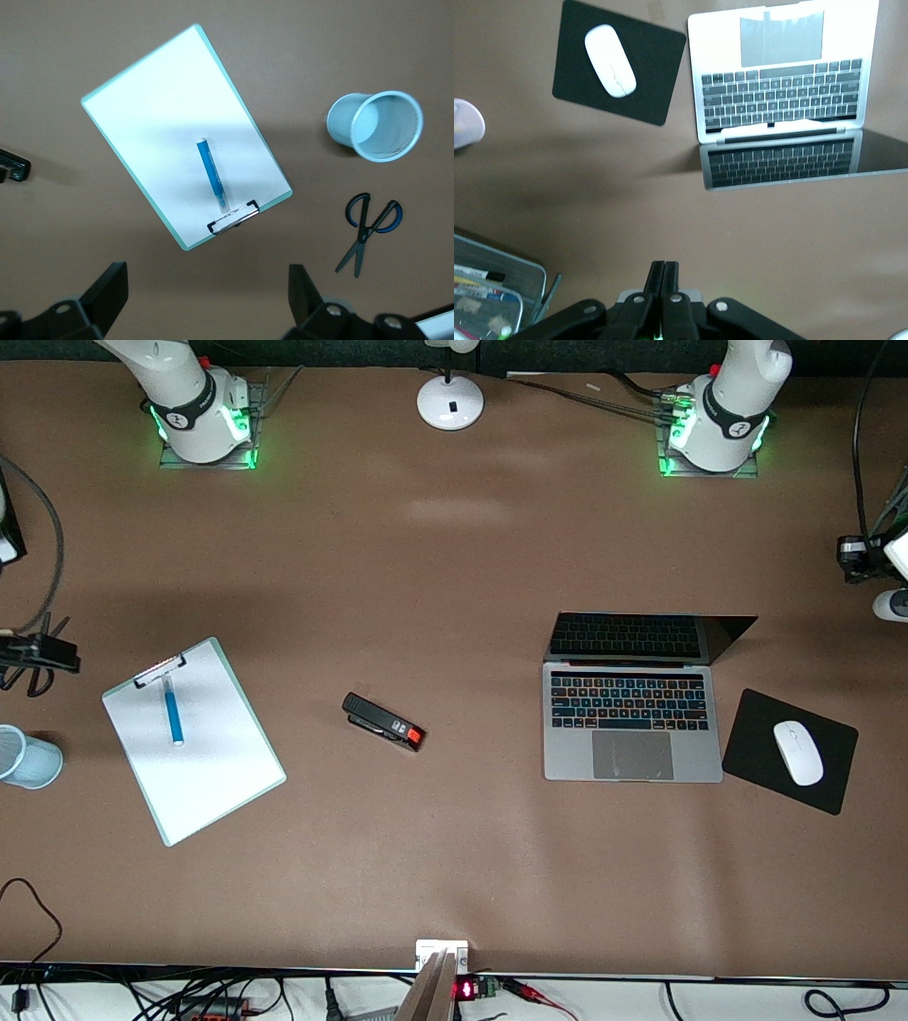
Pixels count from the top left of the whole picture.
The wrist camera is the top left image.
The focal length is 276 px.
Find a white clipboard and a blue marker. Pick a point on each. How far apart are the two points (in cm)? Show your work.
White clipboard: pixel (162, 121), depth ≈ 43.7 cm
Blue marker: pixel (212, 175), depth ≈ 44.5 cm
Gap across the image ≈ 11.7 cm
Depth gap = 44.5 − 43.7 = 0.8 cm
Distance = √(gap across the image² + depth gap²) = √(11.7² + 0.8²) = 11.7 cm
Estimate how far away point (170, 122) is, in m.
0.438
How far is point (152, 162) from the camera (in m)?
0.455
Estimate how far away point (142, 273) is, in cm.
51.1
